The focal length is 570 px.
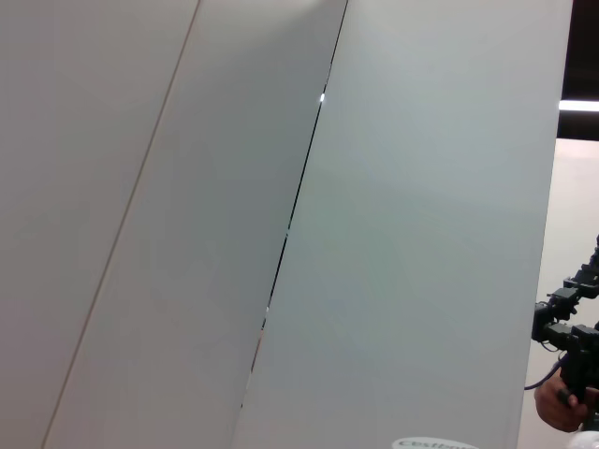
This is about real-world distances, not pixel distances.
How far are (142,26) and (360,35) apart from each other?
563 millimetres

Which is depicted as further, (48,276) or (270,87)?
(270,87)

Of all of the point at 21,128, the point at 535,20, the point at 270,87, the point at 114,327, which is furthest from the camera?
the point at 535,20

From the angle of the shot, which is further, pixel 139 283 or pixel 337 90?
pixel 337 90

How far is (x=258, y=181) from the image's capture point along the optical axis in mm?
825

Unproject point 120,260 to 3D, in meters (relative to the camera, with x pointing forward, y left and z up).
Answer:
(0.569, 0.172, -0.033)

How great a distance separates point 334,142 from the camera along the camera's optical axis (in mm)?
972

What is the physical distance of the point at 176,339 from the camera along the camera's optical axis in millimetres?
685

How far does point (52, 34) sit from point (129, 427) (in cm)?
40.8

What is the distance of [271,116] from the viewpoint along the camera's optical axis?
83.5cm

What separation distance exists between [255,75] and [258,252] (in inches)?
10.18

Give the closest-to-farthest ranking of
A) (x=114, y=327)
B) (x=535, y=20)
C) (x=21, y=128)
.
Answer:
1. (x=21, y=128)
2. (x=114, y=327)
3. (x=535, y=20)

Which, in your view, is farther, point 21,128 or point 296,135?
point 296,135

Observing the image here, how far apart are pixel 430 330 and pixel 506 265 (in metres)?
0.15

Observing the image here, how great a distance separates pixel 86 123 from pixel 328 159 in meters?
0.52

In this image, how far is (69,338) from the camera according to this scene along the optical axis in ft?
1.71

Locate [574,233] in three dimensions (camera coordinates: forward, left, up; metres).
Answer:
(2.480, -1.211, -0.028)

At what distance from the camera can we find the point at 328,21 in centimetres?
98.5

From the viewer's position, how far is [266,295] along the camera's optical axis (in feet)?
2.98

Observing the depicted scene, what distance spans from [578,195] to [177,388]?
2321 mm

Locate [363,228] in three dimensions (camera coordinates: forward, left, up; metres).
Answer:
(0.915, -0.113, -0.003)

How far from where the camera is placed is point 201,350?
744 mm

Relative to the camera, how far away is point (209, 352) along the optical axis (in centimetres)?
76.4
